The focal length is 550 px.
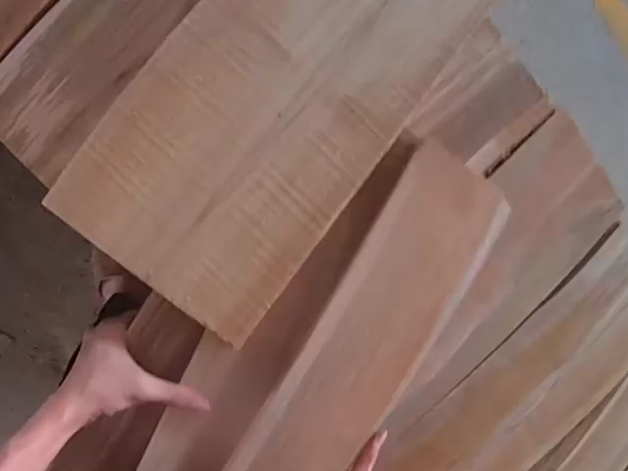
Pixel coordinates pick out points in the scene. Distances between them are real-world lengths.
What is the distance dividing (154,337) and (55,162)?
8.15 inches

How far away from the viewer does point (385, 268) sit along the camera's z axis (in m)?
0.522

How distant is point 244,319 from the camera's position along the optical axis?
49.0 cm

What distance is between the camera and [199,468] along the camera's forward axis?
500mm

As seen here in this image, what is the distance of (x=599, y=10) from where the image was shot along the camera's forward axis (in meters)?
1.262

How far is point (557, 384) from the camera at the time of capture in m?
0.749

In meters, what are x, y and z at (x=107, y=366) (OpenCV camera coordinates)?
(-0.190, 0.119, 0.469)

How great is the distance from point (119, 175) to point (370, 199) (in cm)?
25.1

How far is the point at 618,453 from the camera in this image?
1044mm

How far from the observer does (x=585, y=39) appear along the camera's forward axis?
1278 millimetres

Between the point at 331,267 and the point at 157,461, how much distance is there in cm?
26.3

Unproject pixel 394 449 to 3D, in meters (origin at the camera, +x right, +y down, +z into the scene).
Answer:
(0.109, 0.271, 0.660)

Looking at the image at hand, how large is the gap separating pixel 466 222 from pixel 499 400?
311 millimetres

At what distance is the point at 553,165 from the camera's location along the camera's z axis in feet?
2.239

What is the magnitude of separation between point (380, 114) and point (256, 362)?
266 mm

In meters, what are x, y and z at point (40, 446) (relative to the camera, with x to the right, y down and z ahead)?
(-0.230, 0.175, 0.395)

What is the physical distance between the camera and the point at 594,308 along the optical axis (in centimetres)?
73.6
